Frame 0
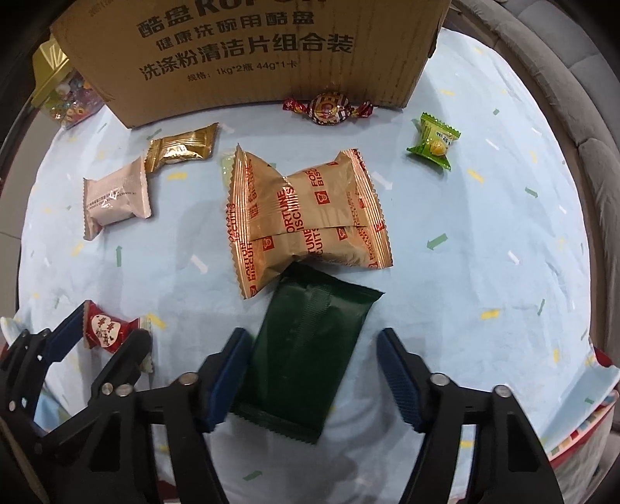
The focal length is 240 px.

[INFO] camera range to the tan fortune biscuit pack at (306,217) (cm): 9.1
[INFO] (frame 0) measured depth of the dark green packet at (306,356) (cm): 11.0
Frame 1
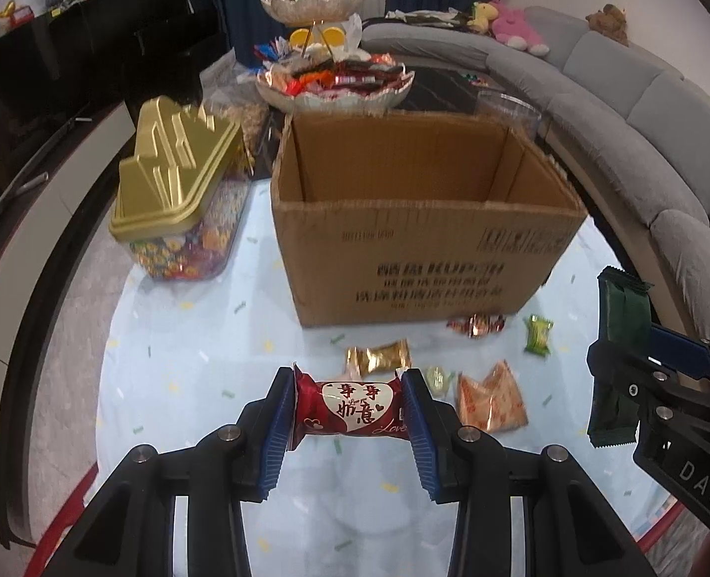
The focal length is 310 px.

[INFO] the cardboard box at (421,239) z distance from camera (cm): 19.6
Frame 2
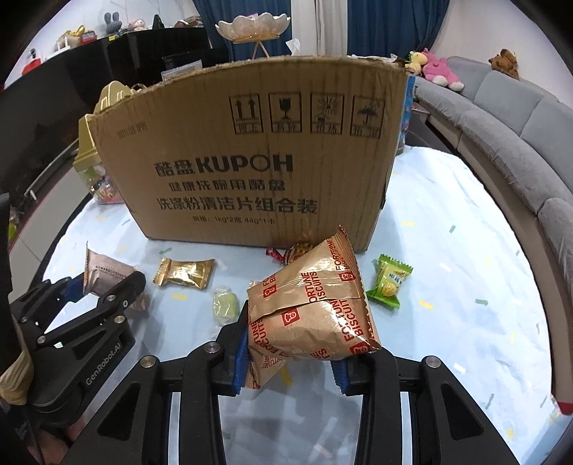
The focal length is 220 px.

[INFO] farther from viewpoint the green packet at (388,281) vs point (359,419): green packet at (388,281)
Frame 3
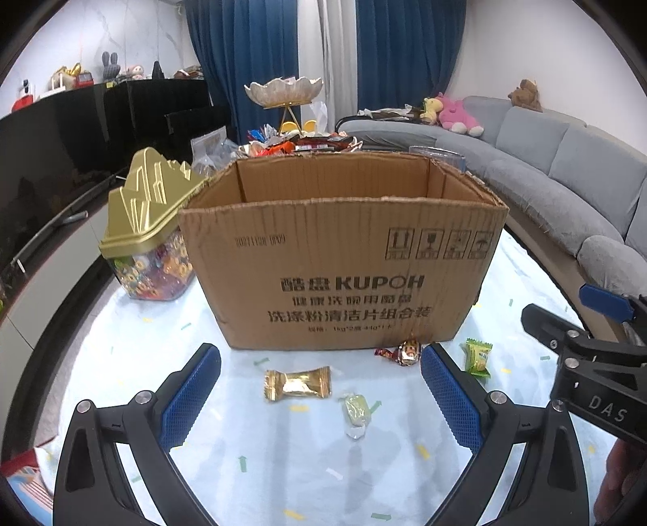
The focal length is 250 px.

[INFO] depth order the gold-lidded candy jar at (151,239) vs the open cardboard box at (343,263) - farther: gold-lidded candy jar
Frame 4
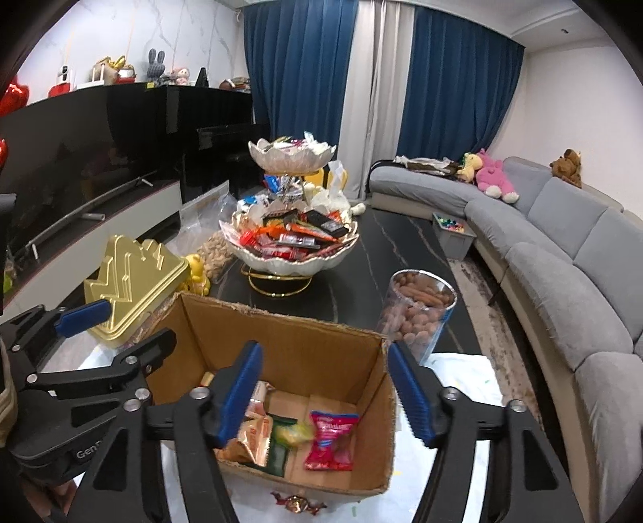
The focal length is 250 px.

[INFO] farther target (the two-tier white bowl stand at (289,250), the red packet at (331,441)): two-tier white bowl stand
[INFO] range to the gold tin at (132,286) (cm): 27.6
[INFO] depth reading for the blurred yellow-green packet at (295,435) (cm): 25.0
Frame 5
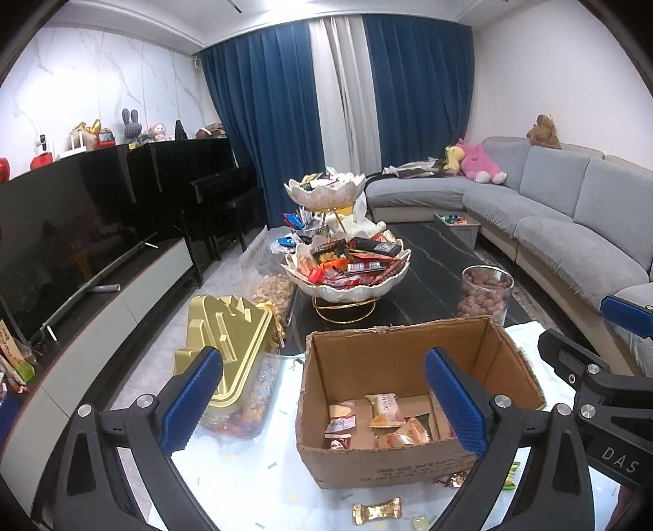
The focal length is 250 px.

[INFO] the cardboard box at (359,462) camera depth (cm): 16.6
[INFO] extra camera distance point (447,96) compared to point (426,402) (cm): 157.3
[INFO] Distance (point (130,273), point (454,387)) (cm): 150.5
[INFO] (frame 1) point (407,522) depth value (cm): 19.4
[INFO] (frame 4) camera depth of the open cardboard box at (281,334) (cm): 24.7
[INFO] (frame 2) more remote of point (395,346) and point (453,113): point (453,113)
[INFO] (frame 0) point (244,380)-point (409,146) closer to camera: point (244,380)
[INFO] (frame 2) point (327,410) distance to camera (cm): 11.3
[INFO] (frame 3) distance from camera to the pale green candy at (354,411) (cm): 17.8
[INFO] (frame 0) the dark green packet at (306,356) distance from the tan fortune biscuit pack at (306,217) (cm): 6.5
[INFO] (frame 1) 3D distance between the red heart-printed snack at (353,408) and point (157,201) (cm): 26.8
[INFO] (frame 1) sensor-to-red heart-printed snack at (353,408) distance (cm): 10.3
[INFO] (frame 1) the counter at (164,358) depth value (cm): 27.3
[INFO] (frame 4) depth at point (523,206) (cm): 149.4
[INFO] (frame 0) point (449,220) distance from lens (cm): 12.8
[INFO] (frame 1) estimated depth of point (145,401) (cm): 24.4
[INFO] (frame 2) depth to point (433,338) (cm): 13.4
